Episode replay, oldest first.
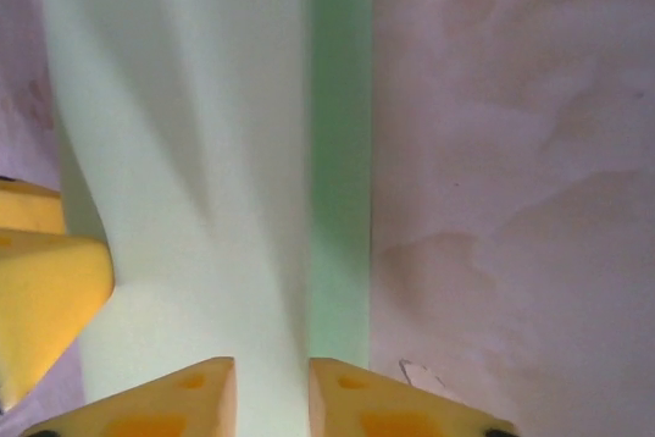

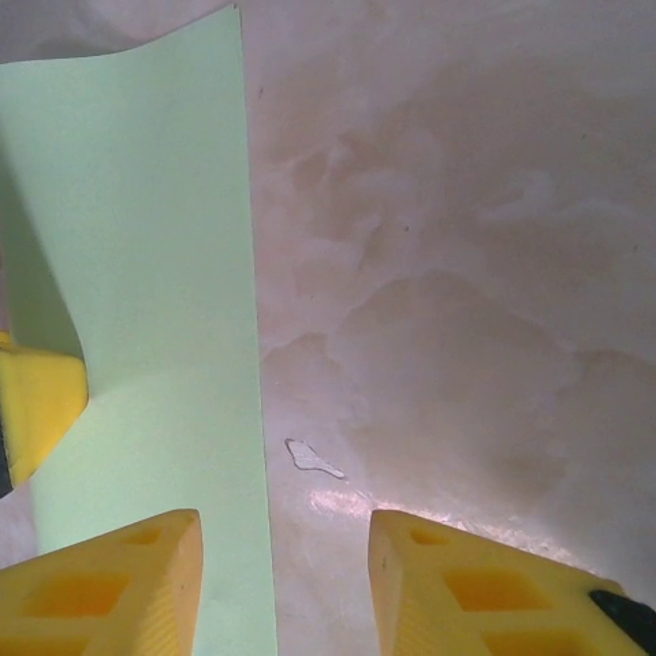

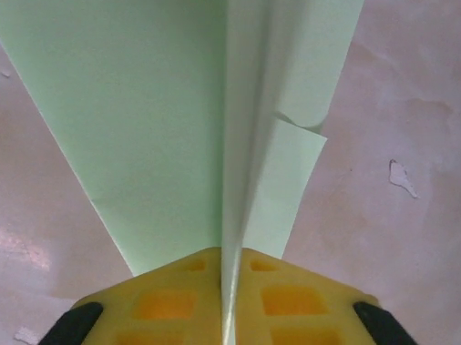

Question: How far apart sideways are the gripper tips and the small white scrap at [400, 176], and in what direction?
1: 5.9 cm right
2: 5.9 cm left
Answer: 1

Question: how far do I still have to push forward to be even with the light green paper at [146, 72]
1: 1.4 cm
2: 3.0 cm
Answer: 2

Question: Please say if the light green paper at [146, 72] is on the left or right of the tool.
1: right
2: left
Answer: 2

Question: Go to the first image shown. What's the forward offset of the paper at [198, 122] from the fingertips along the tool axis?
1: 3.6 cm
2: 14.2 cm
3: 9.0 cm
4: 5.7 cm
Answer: 1

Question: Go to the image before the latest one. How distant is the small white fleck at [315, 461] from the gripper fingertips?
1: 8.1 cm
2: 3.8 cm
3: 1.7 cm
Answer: 2

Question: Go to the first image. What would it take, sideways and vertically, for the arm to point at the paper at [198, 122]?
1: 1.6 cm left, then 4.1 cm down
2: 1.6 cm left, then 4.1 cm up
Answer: 2

